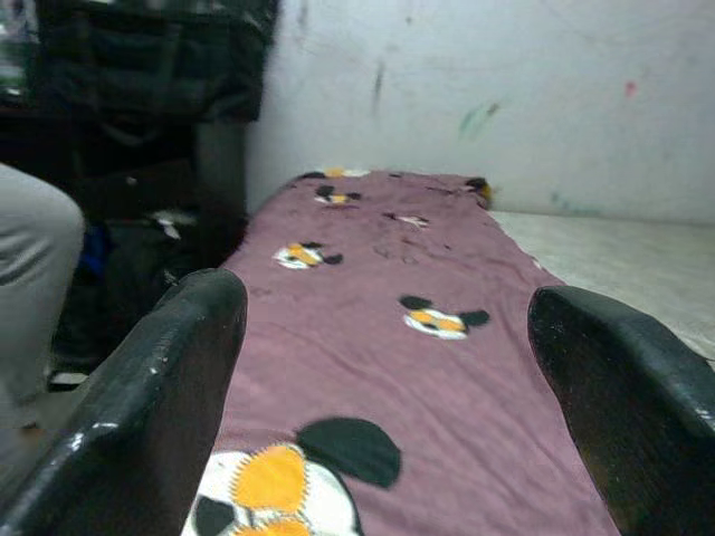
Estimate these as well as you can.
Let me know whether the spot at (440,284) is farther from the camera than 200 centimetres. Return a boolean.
False
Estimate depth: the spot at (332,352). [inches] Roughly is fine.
23 inches
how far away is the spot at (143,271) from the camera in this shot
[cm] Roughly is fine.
94 centimetres
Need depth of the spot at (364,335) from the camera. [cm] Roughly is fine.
63 centimetres
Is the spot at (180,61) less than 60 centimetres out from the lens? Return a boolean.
False
